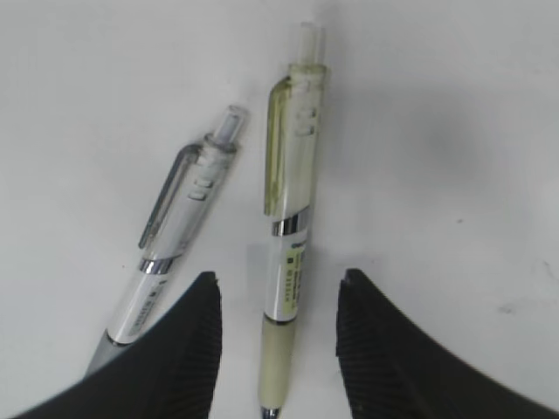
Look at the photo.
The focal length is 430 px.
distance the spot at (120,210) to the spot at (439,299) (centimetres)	11.5
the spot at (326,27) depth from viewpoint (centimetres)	12.3
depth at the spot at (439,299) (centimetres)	14.9
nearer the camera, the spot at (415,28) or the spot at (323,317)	spot at (415,28)
